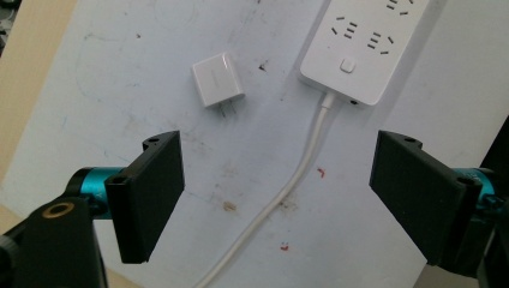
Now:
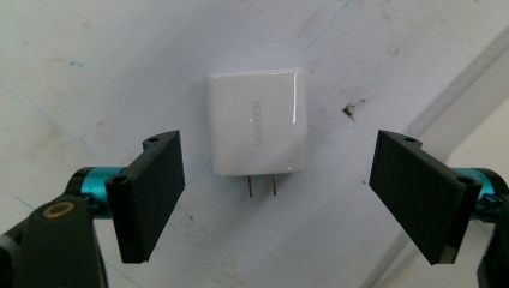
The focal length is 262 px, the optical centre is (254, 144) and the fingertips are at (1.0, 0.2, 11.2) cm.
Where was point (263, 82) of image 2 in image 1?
[212, 62]
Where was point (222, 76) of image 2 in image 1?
[196, 65]
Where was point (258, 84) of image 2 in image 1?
[210, 63]
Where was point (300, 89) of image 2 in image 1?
[227, 60]
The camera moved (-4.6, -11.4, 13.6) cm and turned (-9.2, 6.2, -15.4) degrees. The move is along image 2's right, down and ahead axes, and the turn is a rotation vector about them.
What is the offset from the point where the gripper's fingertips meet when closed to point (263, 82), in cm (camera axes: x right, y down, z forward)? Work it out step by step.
In image 1: (212, 62)
Lens distortion: small
Without the rotation = (212, 62) rotated by (9.2, -6.2, 15.4) degrees = (210, -2)
Disparity in y = -2 - 82 = -84 px
Pixels from centre = -2 - 144 = -146 px
Depth = (focal length × move down - pixels from centre × move ahead) / disparity = (262 × (-11.4) - (-146) × 13.6) / (-84) = (-2986.8 - (-1985.6)) / (-84) = -1001.2 / (-84) = 11.9 cm
Right of the camera = (x - centre x) × depth / focal length = (263 - 254) × 11.9 / 262 = 0.4 cm
Down from the camera = (y - centre y) × depth / focal length = (82 - 144) × 11.9 / 262 = -2.8 cm
Offset = (right, down, depth) - fingertips = (0.4, -2.8, 11.9) - (1.0, 0.2, 11.2) = (-0.6, -3.0, 0.7) cm
Between the fingers? no
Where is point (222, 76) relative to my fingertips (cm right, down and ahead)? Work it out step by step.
In image 1: (196, 65)
Lens distortion: small
Without the rotation = (196, 65) rotated by (9.2, -6.2, 15.4) degrees = (192, -4)
Disparity in y = -4 - 76 = -80 px
Pixels from centre = -4 - 144 = -148 px
Depth = (focal length × move down - pixels from centre × move ahead) / disparity = (262 × (-11.4) - (-148) × 13.6) / (-80) = (-2986.8 - (-2012.8)) / (-80) = -974 / (-80) = 12.2 cm
Right of the camera = (x - centre x) × depth / focal length = (222 - 254) × 12.2 / 262 = -1.5 cm
Down from the camera = (y - centre y) × depth / focal length = (76 - 144) × 12.2 / 262 = -3.2 cm
Offset = (right, down, depth) - fingertips = (-1.5, -3.2, 12.2) - (1.0, 0.2, 11.2) = (-2.5, -3.4, 1.0) cm
Between the fingers? no
